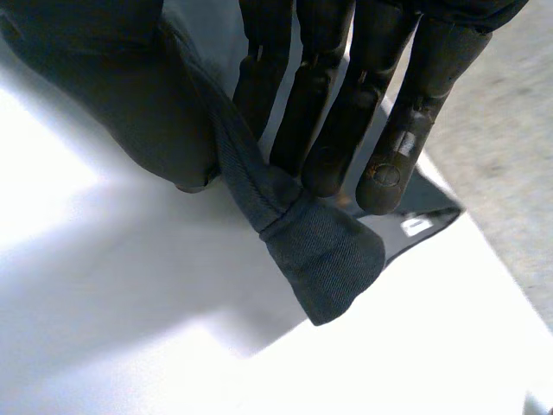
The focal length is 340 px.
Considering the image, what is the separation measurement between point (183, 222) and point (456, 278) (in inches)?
13.29

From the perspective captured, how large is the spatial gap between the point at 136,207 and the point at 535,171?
578mm

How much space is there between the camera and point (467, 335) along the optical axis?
328 millimetres

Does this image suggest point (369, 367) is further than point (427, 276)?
No

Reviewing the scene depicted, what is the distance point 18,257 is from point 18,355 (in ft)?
0.118

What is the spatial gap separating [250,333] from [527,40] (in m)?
0.586

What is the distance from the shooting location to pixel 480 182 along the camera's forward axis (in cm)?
55.8

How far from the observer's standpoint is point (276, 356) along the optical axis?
0.178m

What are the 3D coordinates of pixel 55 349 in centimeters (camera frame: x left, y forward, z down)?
(7.8, 12.1, 5.2)

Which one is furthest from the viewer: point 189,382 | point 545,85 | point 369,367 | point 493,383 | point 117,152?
point 545,85

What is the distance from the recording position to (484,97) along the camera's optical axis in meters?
0.537

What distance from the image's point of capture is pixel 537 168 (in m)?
0.508

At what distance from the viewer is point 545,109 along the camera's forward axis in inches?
19.39

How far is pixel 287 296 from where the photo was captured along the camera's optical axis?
0.665ft

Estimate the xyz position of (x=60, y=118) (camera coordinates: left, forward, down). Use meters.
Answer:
(0.106, 0.168, -0.043)

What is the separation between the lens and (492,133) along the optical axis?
537mm

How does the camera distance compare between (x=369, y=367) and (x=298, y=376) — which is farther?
(x=369, y=367)

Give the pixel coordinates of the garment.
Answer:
(324, 246)
